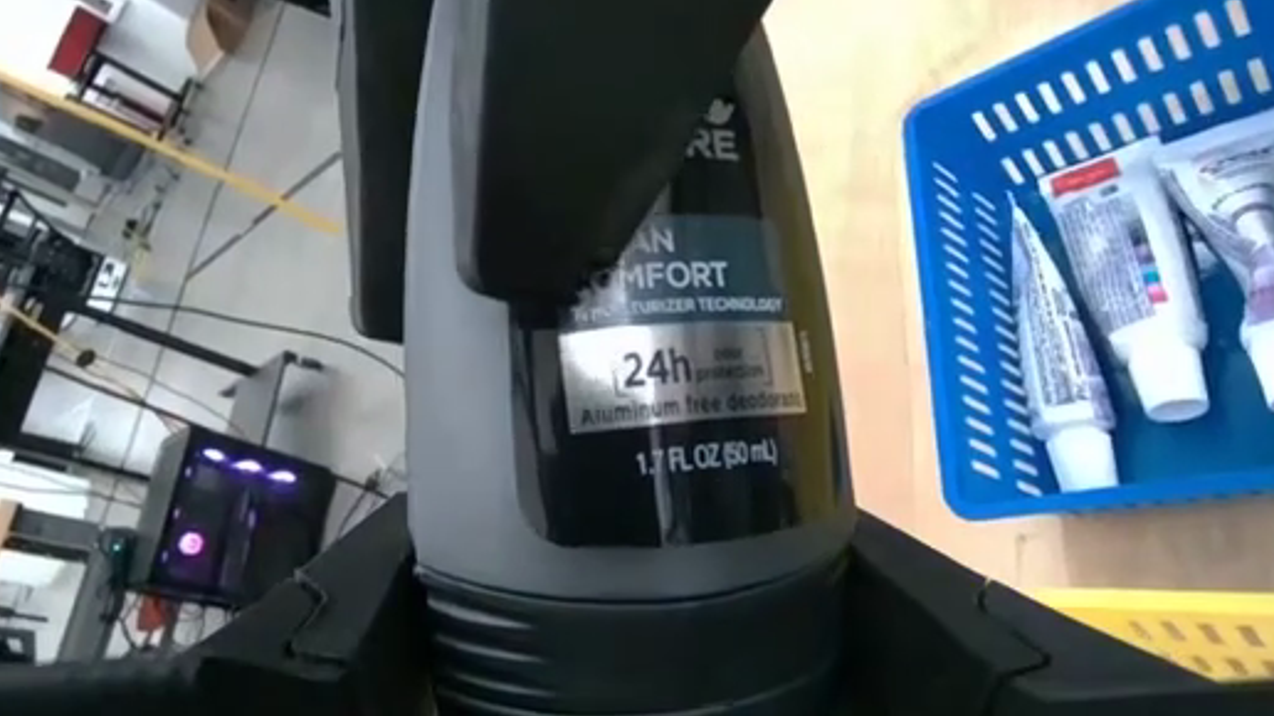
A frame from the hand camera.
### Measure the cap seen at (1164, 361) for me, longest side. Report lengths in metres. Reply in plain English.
It comes to about 0.024 m.

